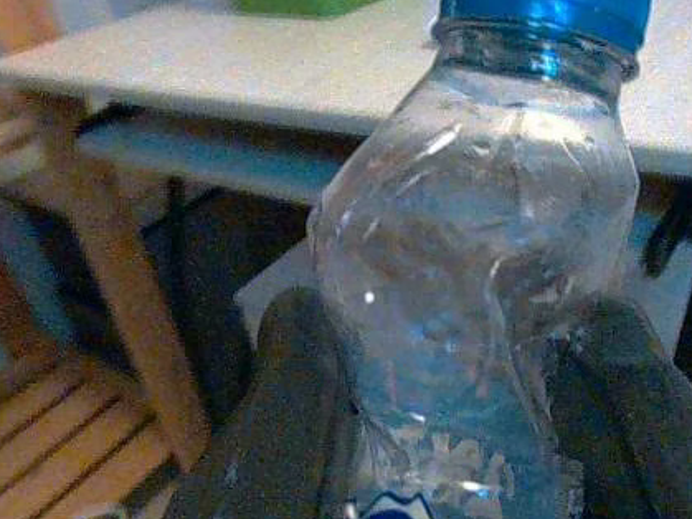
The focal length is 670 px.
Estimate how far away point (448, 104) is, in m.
0.083
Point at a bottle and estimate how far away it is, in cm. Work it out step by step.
Position in the image: (471, 227)
Opposite edges: (321, 290), (577, 315)
Size in pixels = √((577 - 321)² + (315 - 290)²) = 257 px
Actual size ≈ 3.3 cm
Depth = focal length × actual size / size in pixels = 670 × 3.3 / 257 = 8.6 cm
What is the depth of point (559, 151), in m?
0.079
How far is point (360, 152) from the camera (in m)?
0.090
